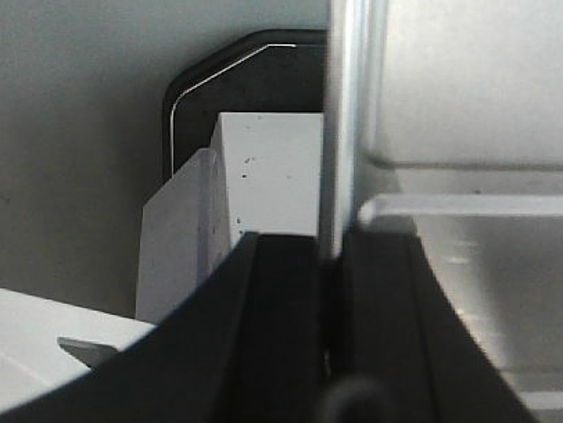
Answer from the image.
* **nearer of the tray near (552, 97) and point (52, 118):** tray near (552, 97)
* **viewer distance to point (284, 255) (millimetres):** 110
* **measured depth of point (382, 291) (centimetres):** 10
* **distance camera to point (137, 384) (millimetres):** 73
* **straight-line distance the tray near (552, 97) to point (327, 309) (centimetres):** 6
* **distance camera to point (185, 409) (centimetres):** 7
